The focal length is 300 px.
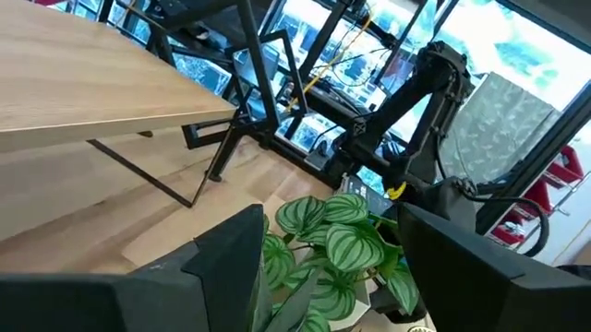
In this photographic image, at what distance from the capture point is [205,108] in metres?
0.290

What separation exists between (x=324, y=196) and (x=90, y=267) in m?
0.491

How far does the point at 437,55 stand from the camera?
51.5 cm

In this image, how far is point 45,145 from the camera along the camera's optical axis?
142 mm

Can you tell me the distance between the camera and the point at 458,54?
522 mm

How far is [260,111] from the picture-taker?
1.525ft

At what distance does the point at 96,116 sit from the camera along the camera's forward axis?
0.169m

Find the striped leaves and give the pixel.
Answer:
(343, 242)

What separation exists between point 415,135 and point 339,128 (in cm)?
64.5

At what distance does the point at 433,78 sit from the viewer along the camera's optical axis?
539mm

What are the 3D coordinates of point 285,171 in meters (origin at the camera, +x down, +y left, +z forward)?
(0.002, 0.030, 0.705)

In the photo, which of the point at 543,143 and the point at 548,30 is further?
the point at 548,30

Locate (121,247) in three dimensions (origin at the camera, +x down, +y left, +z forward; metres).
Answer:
(0.079, 0.180, 0.301)

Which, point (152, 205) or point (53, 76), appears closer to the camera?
point (53, 76)

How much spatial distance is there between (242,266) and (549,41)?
336.3 cm

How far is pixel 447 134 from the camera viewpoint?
492 mm

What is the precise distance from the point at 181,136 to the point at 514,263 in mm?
592

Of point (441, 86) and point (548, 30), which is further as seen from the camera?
point (548, 30)
